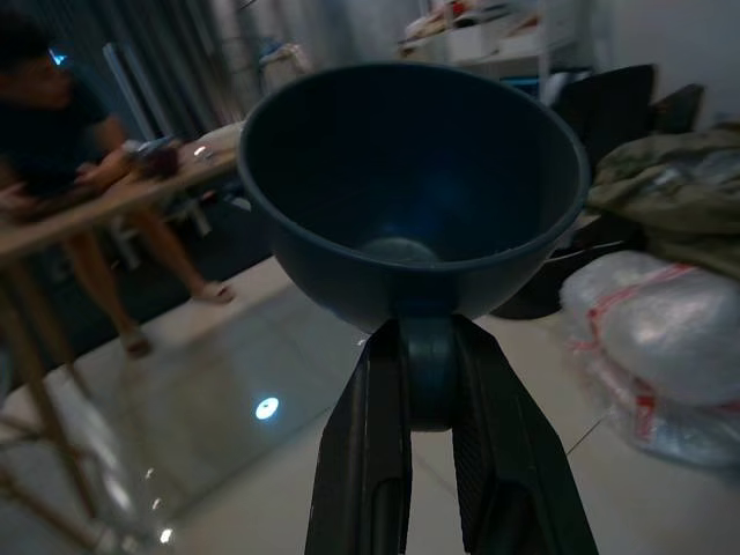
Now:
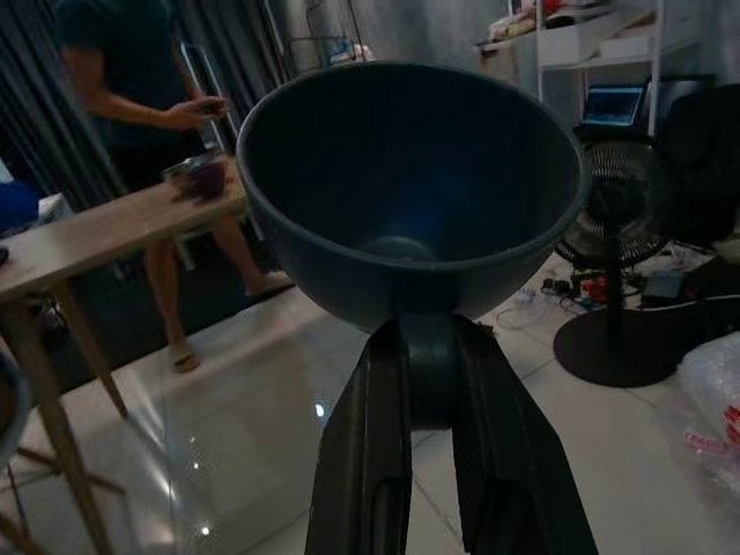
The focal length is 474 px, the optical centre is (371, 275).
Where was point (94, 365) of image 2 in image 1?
[59, 352]
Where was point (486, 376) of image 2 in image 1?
on the gripper
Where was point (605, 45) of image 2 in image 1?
[503, 43]
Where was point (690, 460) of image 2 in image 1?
[575, 363]
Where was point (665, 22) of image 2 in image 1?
[549, 23]
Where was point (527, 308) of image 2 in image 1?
hidden
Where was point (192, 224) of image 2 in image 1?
[156, 197]
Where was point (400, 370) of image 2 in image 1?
on the gripper
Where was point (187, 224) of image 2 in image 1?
[152, 197]
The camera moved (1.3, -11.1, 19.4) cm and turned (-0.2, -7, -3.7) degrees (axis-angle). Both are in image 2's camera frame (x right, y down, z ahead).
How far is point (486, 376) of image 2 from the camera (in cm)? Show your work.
Match in image 1: it moves with the camera, so can't triangulate
Depth by eye ~ 8.1 cm
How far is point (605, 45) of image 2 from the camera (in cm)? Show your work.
Match in image 1: (503, 43)
Lens distortion: small
With the camera's turn undone = (503, 43) rotated by (0.2, 7, 3.7) degrees = (584, 42)
Disparity in x = 584 - 605 = -21 px
Pixels from centre = 584 - 371 = 213 px
Depth = (focal length * move right - pixels from centre * move ahead) / disparity = (474 * 1.3 - 213 * 19.4) / (-21) = (616.2 - 4132.2) / (-21) = -3516 / (-21) = 167.4 cm
